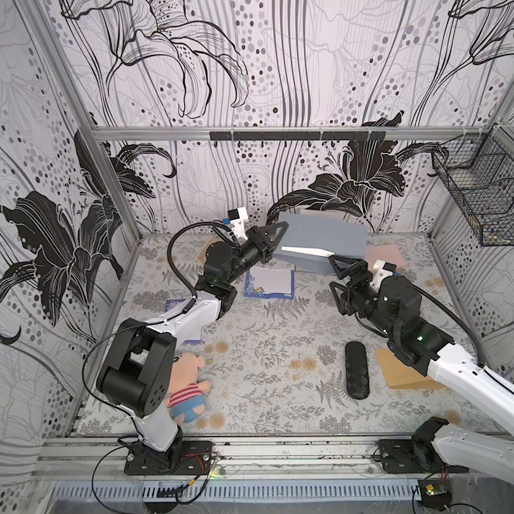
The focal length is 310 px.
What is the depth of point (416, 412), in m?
0.817
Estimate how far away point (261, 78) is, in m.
0.840
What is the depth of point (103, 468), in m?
0.670
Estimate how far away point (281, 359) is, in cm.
91.3
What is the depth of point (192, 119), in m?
0.920
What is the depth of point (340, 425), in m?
0.801
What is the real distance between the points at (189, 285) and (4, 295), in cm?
39.2
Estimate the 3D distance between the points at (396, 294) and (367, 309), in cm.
9.6
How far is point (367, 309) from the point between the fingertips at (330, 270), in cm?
14.6
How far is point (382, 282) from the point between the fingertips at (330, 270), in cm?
18.6
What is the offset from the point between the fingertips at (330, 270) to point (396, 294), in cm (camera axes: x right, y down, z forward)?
7.7, 3.7, -19.8
